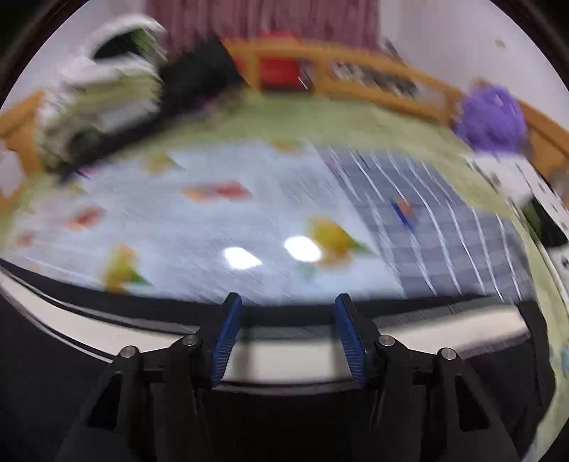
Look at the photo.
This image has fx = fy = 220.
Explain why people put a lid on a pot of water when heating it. A lid traps heat and steam, so the water boils sooner.
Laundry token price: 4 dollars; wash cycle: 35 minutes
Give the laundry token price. 4 dollars
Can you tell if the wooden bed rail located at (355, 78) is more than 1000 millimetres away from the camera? no
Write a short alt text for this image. A gripper's dark fingers reach over a bed with a wooden frame and spread-out bedding.
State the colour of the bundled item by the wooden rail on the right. The bundled item is purple.
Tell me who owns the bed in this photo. Can't tell from the photo
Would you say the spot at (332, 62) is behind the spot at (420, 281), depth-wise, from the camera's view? yes
